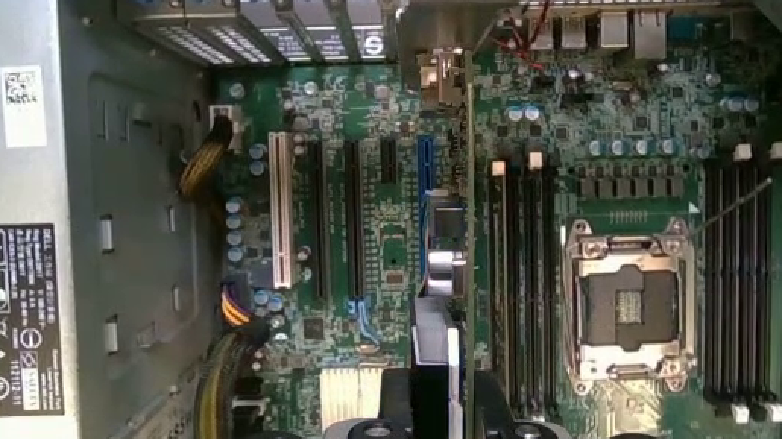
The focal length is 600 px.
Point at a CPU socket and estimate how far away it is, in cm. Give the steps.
Position in the image: (630, 287)
Edges: (629, 236), (631, 378)
Span in pixels = sqrt((631 - 629)^2 + (378 - 236)^2) = 142 px
Real span: about 8.2 cm
Depth = focal length * real span / span in pixels = 600 * 8.2 / 142 = 34.6 cm
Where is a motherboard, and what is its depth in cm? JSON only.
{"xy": [627, 208], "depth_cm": 34.1}
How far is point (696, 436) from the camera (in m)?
0.348
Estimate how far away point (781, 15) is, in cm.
27.9
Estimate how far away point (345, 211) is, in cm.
33.9
